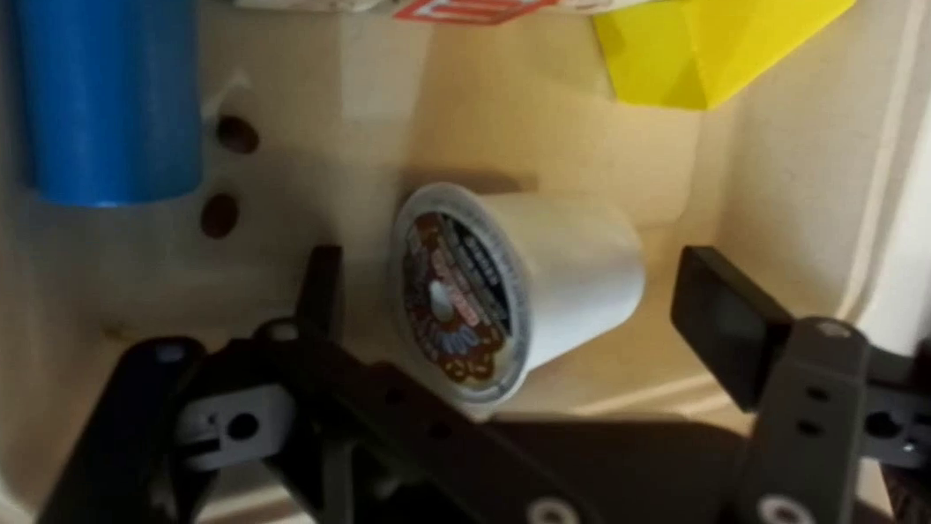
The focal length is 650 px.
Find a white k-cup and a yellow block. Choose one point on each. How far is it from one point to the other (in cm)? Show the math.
White k-cup: at (580, 269), depth ≈ 13.5 cm
Yellow block: at (734, 13), depth ≈ 15.4 cm
Gap in the image plane ≈ 7.3 cm
Depth gap = 15.4 − 13.5 = 1.9 cm
Distance = √(gap in the image plane² + depth gap²) = √(7.3² + 1.9²) = 7.5 cm
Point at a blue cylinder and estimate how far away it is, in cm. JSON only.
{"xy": [108, 56], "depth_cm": 10.9}
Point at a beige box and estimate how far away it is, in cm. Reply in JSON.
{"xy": [796, 154], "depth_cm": 19.9}
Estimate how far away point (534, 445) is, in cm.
9.0
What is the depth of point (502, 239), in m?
0.126
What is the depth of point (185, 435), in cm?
10.0
